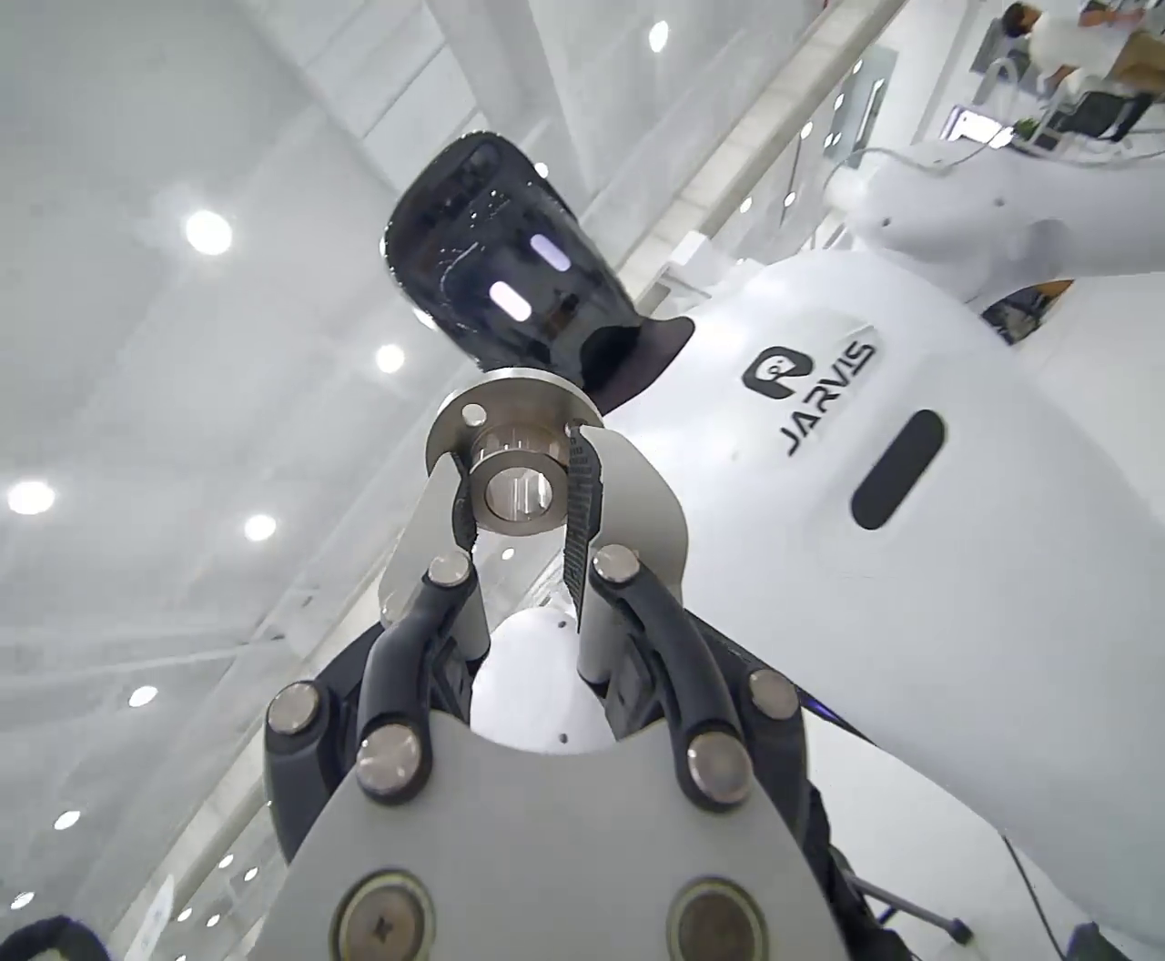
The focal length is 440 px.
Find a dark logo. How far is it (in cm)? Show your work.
Location: (778, 365)
Endpoints: (760, 393), (796, 350)
Apparent span = √((796 − 760)² + (393 − 350)²) = 56 px
Real span ≈ 3.1 cm
Depth = focal length × real span ÷ apparent span = 440 × 3.1 ÷ 56 = 24.4 cm
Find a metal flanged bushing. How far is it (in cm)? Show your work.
Location: (503, 429)
Endpoints: (435, 420), (566, 469)
Apparent span = √((566 − 435)² + (469 − 420)²) = 140 px
Real span ≈ 4.1 cm
Depth = focal length × real span ÷ apparent span = 440 × 4.1 ÷ 140 = 12.9 cm
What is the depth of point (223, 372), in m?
3.24
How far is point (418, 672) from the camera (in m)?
0.07
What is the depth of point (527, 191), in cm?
34.5
